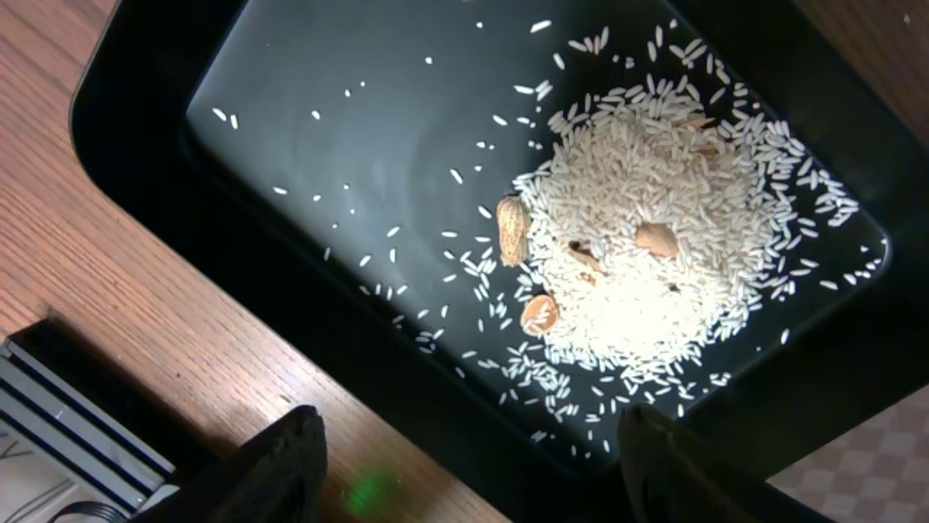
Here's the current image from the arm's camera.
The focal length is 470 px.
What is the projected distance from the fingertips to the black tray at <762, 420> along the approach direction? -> 6.8 centimetres.
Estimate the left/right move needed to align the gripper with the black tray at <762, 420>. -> Right 11.7 centimetres.
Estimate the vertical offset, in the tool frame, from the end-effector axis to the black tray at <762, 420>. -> Down 6.5 centimetres.
